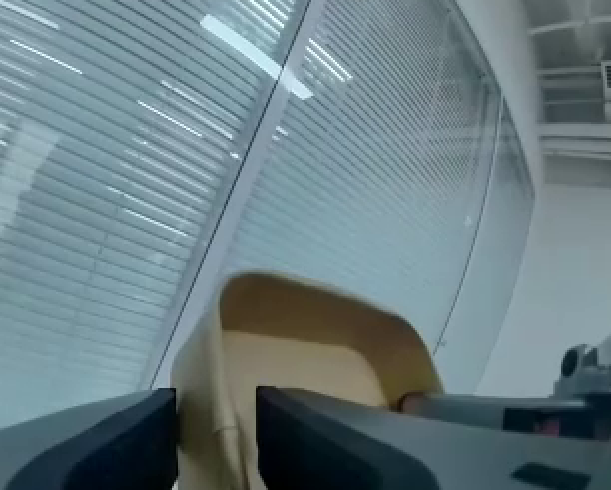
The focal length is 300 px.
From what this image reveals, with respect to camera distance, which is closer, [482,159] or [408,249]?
[408,249]

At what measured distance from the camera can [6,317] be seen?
28.5 cm

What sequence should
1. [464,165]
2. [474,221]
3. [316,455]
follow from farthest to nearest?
[474,221] → [464,165] → [316,455]

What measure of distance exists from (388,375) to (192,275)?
0.391m

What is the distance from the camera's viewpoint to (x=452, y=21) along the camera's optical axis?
1.003 metres

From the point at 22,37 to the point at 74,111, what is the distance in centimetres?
13.7

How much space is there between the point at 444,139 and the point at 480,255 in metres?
0.586

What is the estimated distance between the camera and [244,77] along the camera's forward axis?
0.492 metres

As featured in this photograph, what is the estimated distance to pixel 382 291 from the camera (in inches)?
33.70

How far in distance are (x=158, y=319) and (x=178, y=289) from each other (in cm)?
6.3

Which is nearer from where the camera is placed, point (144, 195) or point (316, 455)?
point (316, 455)

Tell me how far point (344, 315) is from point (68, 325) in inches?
16.68

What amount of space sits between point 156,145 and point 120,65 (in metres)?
0.136

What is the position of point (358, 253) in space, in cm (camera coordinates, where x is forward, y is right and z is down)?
(76.1, 13.0, 1.9)

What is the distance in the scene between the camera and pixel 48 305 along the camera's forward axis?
328mm

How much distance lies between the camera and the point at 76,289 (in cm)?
35.6

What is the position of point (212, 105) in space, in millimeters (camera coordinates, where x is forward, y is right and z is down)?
(461, -145, -237)

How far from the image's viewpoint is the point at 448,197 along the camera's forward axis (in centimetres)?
104.0

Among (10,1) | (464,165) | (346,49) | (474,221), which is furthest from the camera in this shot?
(474,221)

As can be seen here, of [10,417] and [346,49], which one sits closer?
[10,417]

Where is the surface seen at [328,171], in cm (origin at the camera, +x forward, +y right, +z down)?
(65.3, 5.2, -15.7)

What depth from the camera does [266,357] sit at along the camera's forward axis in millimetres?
137

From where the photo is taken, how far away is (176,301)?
0.471 metres
